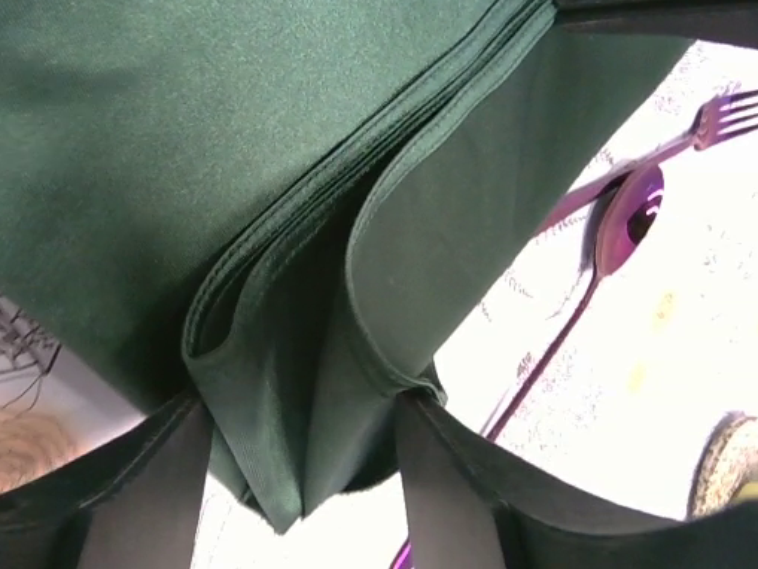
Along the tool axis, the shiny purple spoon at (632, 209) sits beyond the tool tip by 4.5 inches.
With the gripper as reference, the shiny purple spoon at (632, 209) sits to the right.
